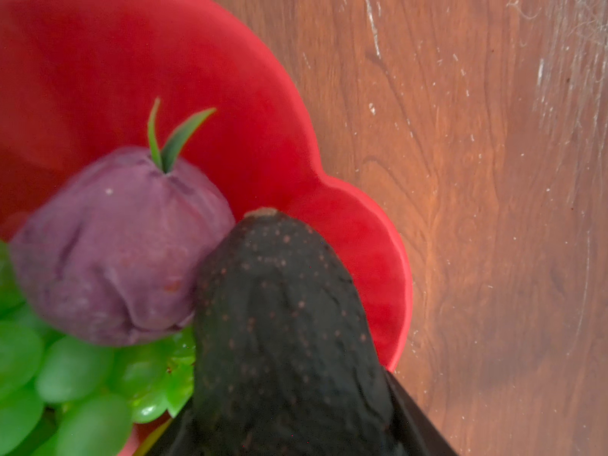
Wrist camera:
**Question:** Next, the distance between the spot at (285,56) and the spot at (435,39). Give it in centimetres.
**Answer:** Somewhere around 9.6 cm.

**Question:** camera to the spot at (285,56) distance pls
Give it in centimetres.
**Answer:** The camera is 12.9 cm from the spot at (285,56).

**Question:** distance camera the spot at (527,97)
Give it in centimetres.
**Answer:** About 18.9 cm from the camera.

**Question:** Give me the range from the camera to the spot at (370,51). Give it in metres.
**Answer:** It's about 0.144 m away.

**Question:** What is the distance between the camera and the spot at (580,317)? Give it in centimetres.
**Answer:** Its depth is about 25.6 cm.

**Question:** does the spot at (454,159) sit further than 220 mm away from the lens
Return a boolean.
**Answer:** False

